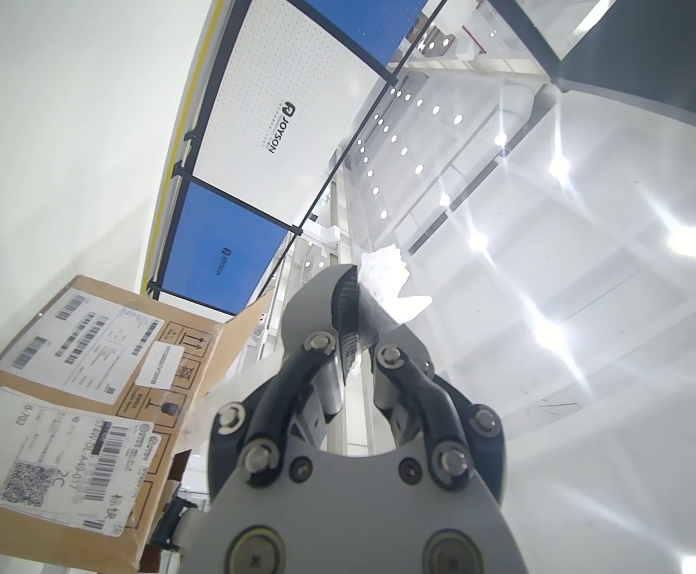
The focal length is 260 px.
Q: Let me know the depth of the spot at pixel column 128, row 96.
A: 21 cm
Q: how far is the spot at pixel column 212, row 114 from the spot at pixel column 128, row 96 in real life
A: 220 cm
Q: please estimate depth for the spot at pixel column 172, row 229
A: 247 cm
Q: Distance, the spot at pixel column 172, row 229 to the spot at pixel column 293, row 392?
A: 304 cm
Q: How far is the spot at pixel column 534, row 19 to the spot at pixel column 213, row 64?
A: 220 cm
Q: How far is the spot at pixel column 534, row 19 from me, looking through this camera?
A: 33 cm
